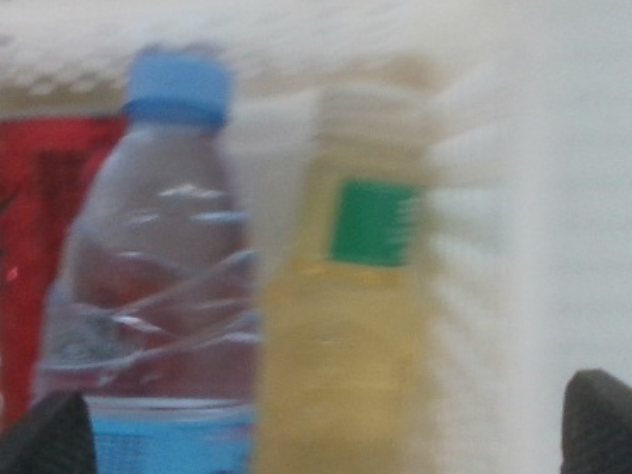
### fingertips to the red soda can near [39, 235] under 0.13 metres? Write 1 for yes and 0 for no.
0

